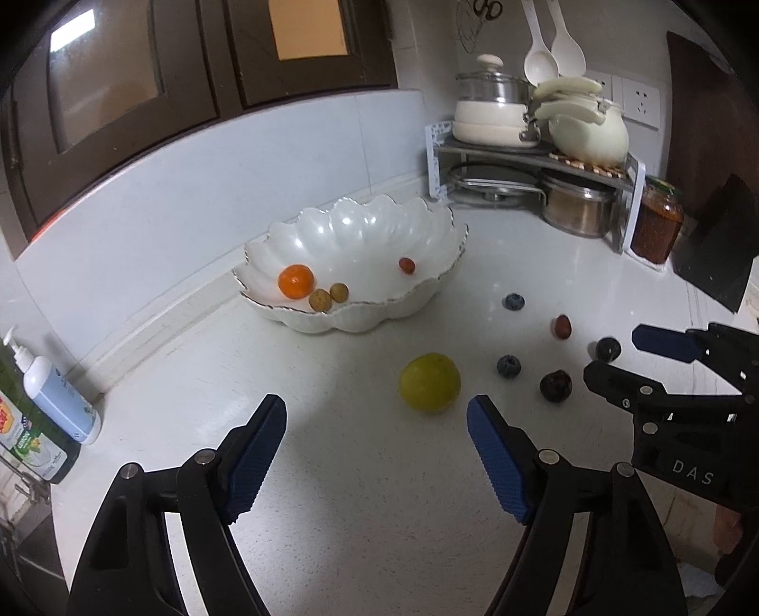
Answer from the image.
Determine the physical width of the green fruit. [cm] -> Close to 4.7 cm.
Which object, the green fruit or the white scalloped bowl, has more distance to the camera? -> The white scalloped bowl sits farther back.
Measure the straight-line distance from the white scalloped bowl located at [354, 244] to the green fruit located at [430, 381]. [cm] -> Around 29.3 cm.
